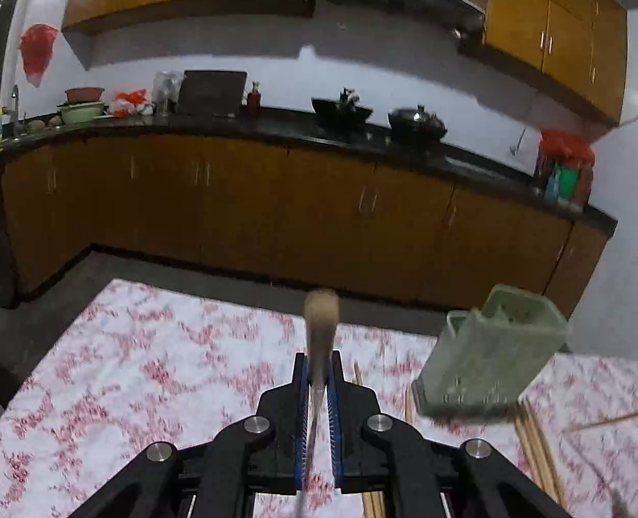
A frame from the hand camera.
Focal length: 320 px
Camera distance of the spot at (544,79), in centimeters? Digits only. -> 125.5
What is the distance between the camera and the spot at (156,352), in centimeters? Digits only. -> 31.3
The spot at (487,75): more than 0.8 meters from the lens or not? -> Yes
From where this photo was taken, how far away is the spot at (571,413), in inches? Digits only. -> 12.3
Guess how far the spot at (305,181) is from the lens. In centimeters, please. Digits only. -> 135.5
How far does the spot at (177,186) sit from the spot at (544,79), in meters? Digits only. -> 2.083
